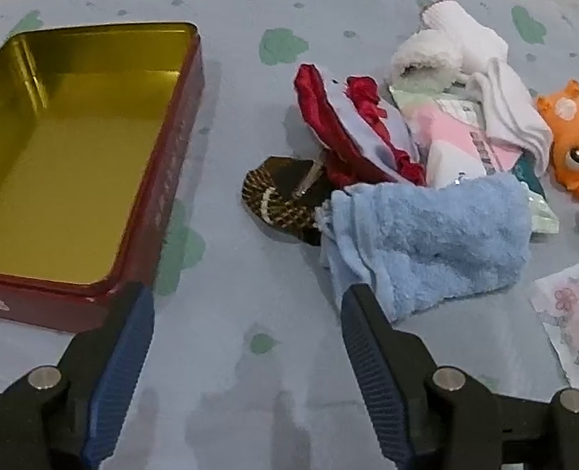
Question: Does the spot at (76, 203) appear deeper in the image than the fluffy folded blue towel located at (428, 245)? Yes or no?
Answer: yes

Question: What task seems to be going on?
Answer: Putting items into the container

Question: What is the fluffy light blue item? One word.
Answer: Cloth

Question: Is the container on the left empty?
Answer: Yes, it looks empty.

Question: Measured from the camera, is the spot at (403, 447) farther than the empty gold-lined red tin located at (37, 172)? Yes or no?
Answer: no

Question: What's the distance from my viewpoint to the spot at (80, 11) in centimetres? Reply in plain English.
Answer: Estimated at 41.4 centimetres.

